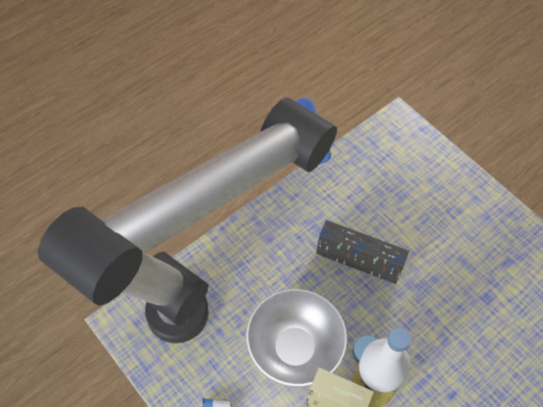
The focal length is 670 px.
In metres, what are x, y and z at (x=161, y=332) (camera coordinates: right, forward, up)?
(-0.201, 1.233, -0.237)

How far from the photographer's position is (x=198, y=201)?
37.27 inches

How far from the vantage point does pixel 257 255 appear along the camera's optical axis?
135.4 centimetres

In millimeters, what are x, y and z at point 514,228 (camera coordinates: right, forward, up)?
(505, 1398, -52)

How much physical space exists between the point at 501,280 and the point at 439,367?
0.752 feet

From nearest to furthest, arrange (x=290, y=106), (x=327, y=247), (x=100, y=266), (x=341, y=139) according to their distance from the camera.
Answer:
1. (x=100, y=266)
2. (x=290, y=106)
3. (x=327, y=247)
4. (x=341, y=139)

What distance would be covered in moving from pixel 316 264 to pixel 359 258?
3.69 inches

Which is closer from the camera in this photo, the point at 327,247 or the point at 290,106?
the point at 290,106

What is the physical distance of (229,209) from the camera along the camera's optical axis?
241.9cm

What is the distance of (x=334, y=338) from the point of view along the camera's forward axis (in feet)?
4.072

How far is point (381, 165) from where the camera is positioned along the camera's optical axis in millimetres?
1469

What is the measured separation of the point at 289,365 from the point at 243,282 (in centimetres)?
18.7

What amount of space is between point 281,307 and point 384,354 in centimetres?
30.8

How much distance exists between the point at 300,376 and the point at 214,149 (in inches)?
57.25

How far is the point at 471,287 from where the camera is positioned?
1329 millimetres

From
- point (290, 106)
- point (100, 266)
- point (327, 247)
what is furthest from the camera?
point (327, 247)

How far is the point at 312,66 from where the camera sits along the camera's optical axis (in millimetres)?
2765

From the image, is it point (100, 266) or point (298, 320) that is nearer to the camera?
point (100, 266)

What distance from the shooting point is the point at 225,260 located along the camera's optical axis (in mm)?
1347

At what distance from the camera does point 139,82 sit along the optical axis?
2703 millimetres

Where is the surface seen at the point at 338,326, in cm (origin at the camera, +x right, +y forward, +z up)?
(12.4, 123.4, -22.5)

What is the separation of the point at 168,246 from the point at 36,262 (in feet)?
1.479
